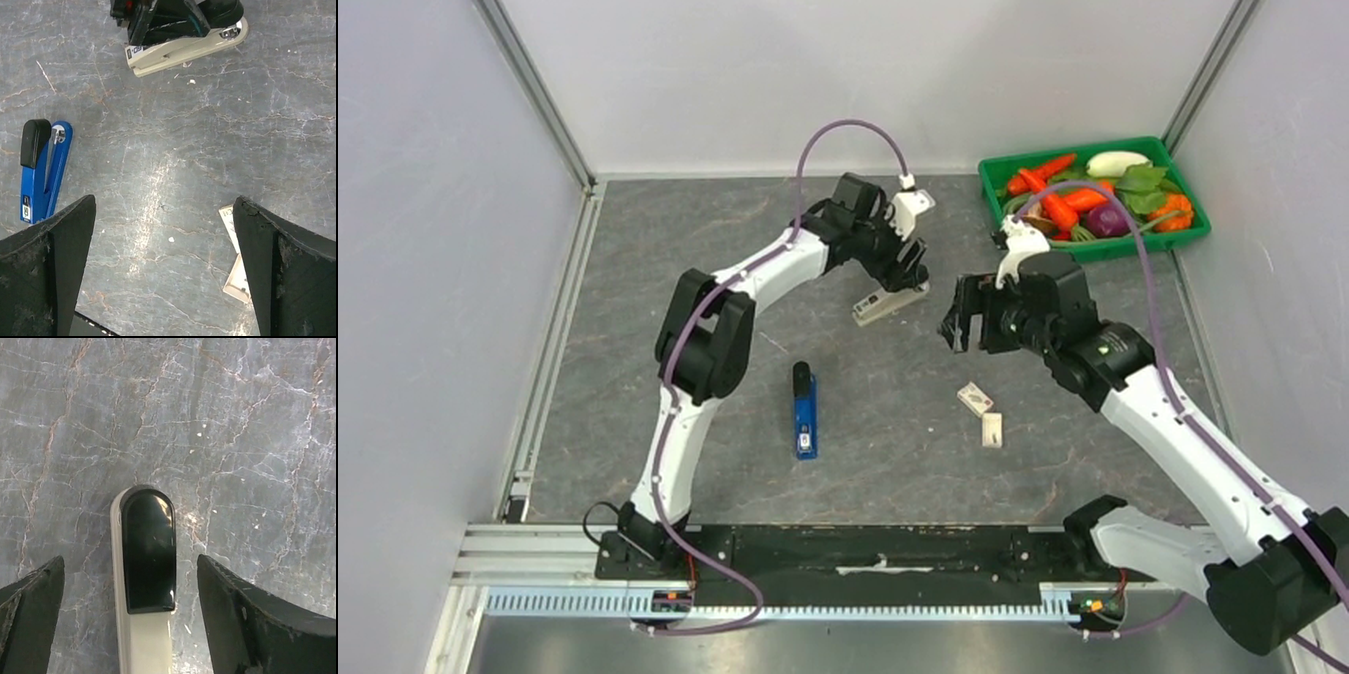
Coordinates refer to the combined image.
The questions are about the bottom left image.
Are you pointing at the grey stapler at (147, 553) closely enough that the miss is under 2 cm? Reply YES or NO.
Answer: YES
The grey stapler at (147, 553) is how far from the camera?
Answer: about 14.8 cm
